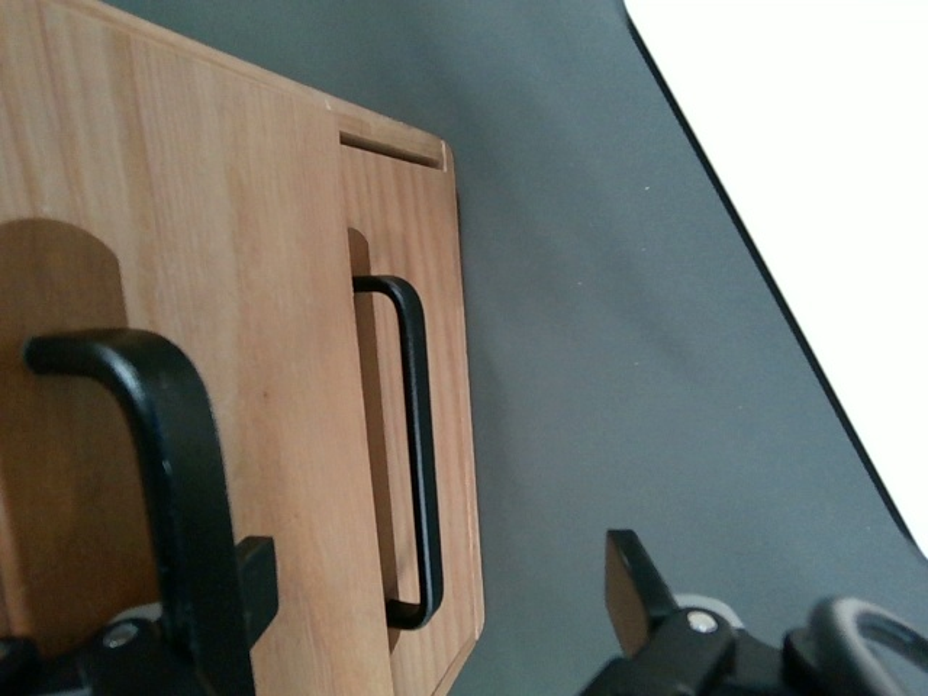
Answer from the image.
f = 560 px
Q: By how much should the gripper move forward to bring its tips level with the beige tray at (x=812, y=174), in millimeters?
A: 147 millimeters
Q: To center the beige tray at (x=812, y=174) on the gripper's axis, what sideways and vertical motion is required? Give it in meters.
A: 0.184 meters to the right, 0.125 meters up
